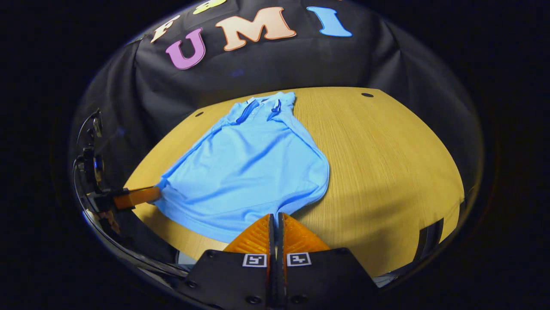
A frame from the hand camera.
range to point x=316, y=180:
8.1 in
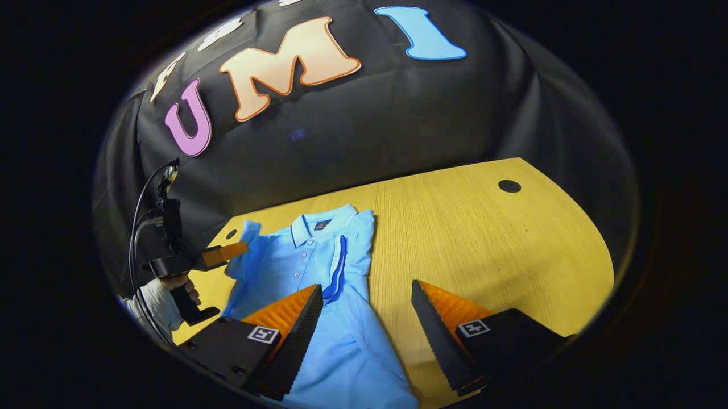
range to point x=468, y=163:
17.7 in
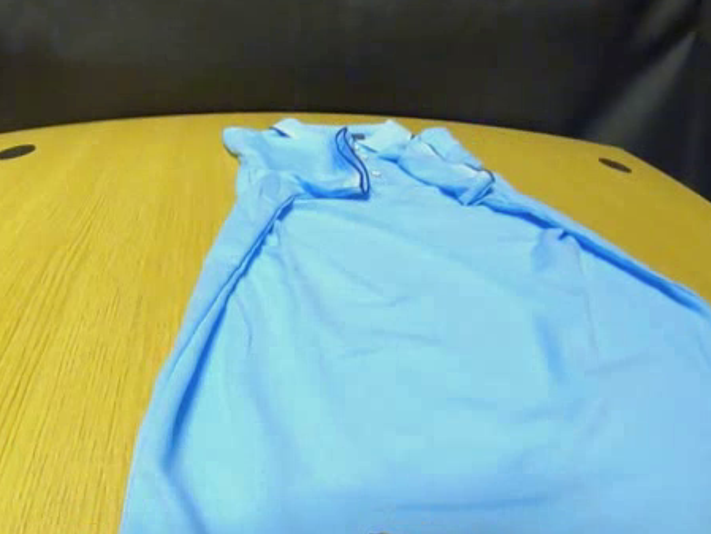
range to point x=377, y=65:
27.1 in
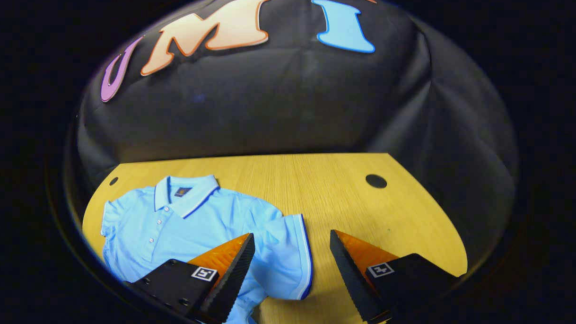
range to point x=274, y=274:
5.5 in
